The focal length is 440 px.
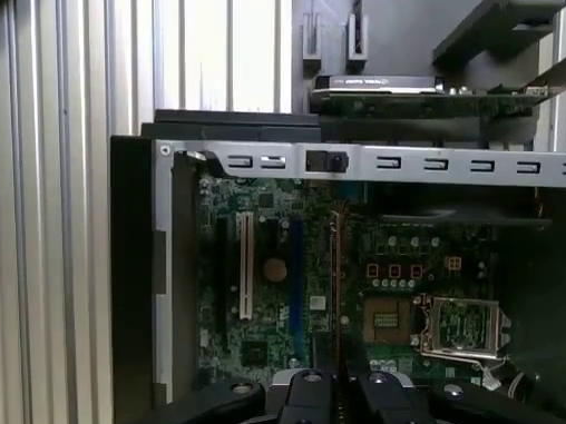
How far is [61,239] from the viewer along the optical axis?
0.379 m

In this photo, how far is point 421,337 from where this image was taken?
0.360 meters

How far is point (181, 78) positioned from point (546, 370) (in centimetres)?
35.2

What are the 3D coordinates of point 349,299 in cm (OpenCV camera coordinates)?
(5.6, 7.4, 36.6)

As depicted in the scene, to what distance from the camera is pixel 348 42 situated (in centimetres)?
34.6

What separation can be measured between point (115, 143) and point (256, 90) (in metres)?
0.186

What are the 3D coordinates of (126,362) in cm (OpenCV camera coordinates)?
(-7.6, 7.3, 21.3)

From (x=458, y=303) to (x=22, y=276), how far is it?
1.223ft

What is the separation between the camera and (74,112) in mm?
373

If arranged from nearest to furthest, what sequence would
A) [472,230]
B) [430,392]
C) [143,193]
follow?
[430,392] < [143,193] < [472,230]

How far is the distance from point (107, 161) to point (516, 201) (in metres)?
0.310

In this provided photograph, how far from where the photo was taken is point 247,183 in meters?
0.364

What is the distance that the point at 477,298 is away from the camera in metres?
0.360

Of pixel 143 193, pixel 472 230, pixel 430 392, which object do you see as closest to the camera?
pixel 430 392

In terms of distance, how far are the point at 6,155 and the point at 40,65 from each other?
3.16 inches

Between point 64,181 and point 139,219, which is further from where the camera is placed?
point 64,181

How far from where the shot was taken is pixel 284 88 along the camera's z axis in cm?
36.8

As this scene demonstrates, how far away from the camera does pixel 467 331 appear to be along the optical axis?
0.363 metres

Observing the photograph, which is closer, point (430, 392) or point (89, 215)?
point (430, 392)

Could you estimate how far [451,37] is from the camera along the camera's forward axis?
31.8 centimetres

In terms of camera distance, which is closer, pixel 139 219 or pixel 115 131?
pixel 139 219

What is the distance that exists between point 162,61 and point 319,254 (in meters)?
0.205

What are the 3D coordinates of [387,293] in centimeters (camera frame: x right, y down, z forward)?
(8.8, 6.8, 36.4)
